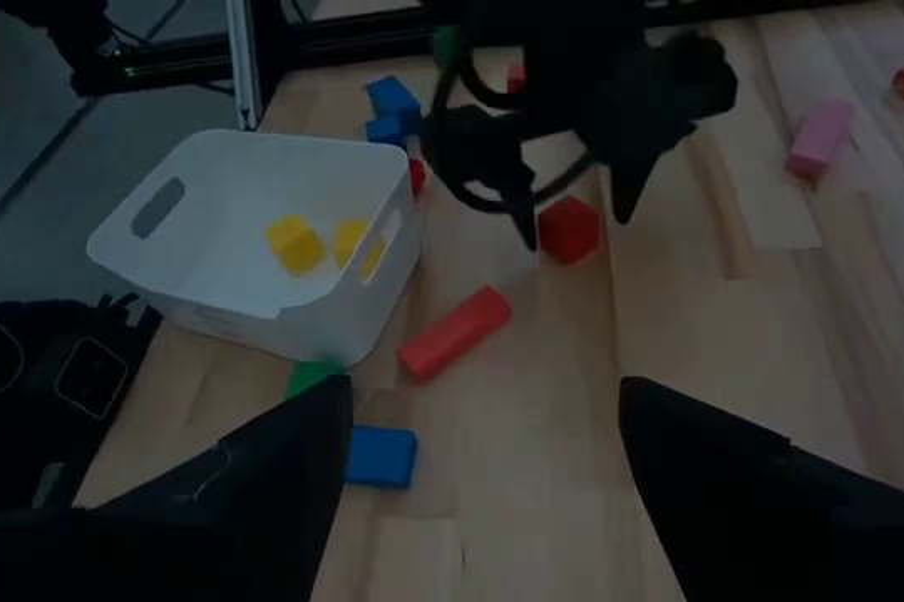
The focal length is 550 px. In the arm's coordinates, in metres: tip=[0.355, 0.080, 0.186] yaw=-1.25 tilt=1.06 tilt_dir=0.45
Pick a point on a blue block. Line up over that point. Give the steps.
Blue block: pixel (384, 450)
Spot straight below the gripper: (545, 597)
Gap right in the image: about -0.079 m
Gap up in the image: about 0.073 m
Image right, in the arm's axes = (cos(yaw), sin(yaw)) = (cos(-1.25), sin(-1.25)) = (0.315, -0.949)
Image up, in the arm's axes = (-sin(yaw), cos(yaw)) = (0.949, 0.315)
Move = gap right * image right + gap up * image up = -0.079 * (0.315, -0.949) + 0.073 * (0.949, 0.315) = (0.044, 0.098) m
New position = tip + move = (0.355, 0.080) + (0.044, 0.098) = (0.399, 0.178) m
Length of the move = sqrt(0.044^2 + 0.098^2) = 0.107 m
Lined up to begin with (within 0.02 m)? 0.107 >= 0.02, so no
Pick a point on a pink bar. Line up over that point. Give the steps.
Pink bar: pixel (826, 126)
Spot straight below the gripper: (545, 597)
Gap right in the image: about 0.243 m
Gap up in the image: about 0.302 m
Image right, in the arm's axes = (cos(yaw), sin(yaw)) = (cos(-1.25), sin(-1.25)) = (0.315, -0.949)
Image up, in the arm's axes = (-sin(yaw), cos(yaw)) = (0.949, 0.315)
Move = gap right * image right + gap up * image up = 0.243 * (0.315, -0.949) + 0.302 * (0.949, 0.315) = (0.363, -0.135) m
New position = tip + move = (0.355, 0.080) + (0.363, -0.135) = (0.718, -0.055) m
Length of the move = sqrt(0.363^2 + (-0.135)^2) = 0.387 m
Lined up to begin with (within 0.02 m)? 0.387 >= 0.02, so no
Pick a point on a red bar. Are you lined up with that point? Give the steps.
Red bar: pixel (479, 316)
Spot straight below the gripper: (545, 597)
Gap right in the image: about -0.023 m
Gap up in the image: about 0.160 m
Image right, in the arm's axes = (cos(yaw), sin(yaw)) = (cos(-1.25), sin(-1.25)) = (0.315, -0.949)
Image up, in the arm's axes = (-sin(yaw), cos(yaw)) = (0.949, 0.315)
Move = gap right * image right + gap up * image up = -0.023 * (0.315, -0.949) + 0.160 * (0.949, 0.315) = (0.145, 0.072) m
New position = tip + move = (0.355, 0.080) + (0.145, 0.072) = (0.500, 0.152) m
Length of the move = sqrt(0.145^2 + 0.072^2) = 0.162 m
Lined up (within 0.02 m)? 0.162 >= 0.02, so no
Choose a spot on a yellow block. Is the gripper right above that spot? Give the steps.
Yellow block: pixel (293, 241)
Spot straight below the gripper: (545, 597)
Gap right in the image: about -0.154 m
Gap up in the image: about 0.234 m
Image right, in the arm's axes = (cos(yaw), sin(yaw)) = (cos(-1.25), sin(-1.25)) = (0.315, -0.949)
Image up, in the arm's axes = (-sin(yaw), cos(yaw)) = (0.949, 0.315)
Move = gap right * image right + gap up * image up = -0.154 * (0.315, -0.949) + 0.234 * (0.949, 0.315) = (0.174, 0.220) m
New position = tip + move = (0.355, 0.080) + (0.174, 0.220) = (0.529, 0.300) m
Length of the move = sqrt(0.174^2 + 0.220^2) = 0.280 m
Lined up (within 0.02 m)? 0.280 >= 0.02, so no
